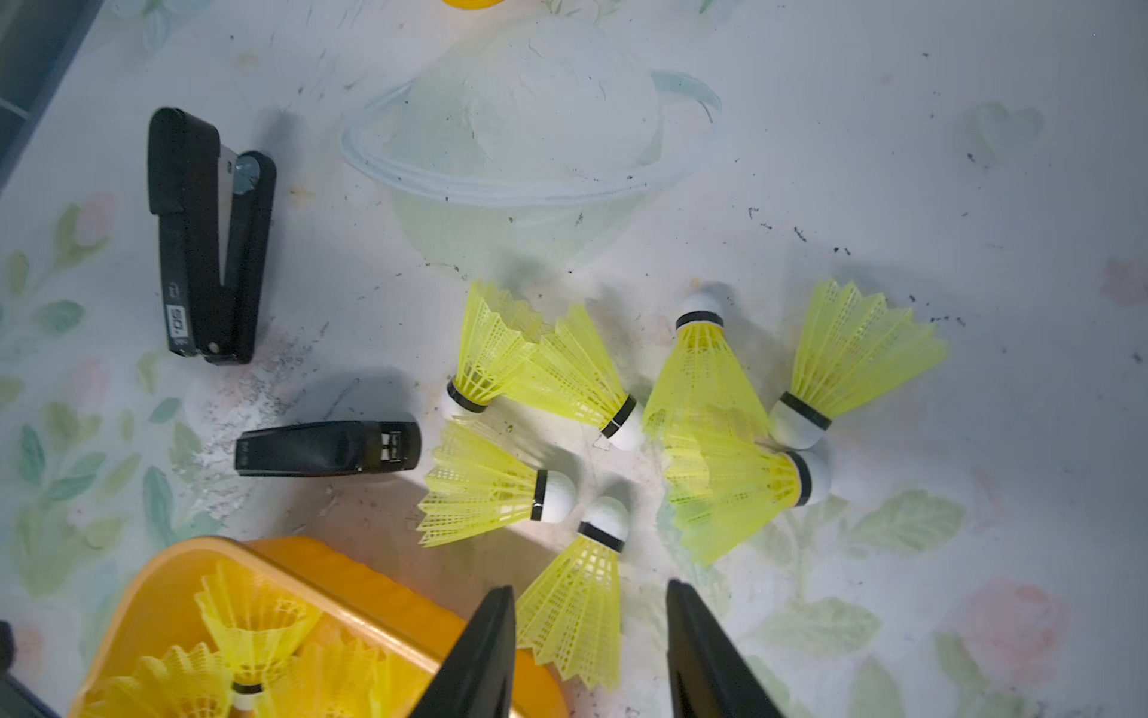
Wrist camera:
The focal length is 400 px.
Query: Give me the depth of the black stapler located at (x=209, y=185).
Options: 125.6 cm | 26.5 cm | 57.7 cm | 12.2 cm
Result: 26.5 cm
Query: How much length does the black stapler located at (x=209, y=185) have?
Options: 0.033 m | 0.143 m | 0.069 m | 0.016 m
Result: 0.143 m
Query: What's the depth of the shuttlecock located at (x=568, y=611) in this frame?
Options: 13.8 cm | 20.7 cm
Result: 20.7 cm
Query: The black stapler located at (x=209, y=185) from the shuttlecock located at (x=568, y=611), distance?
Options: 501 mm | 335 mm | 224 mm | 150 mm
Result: 335 mm
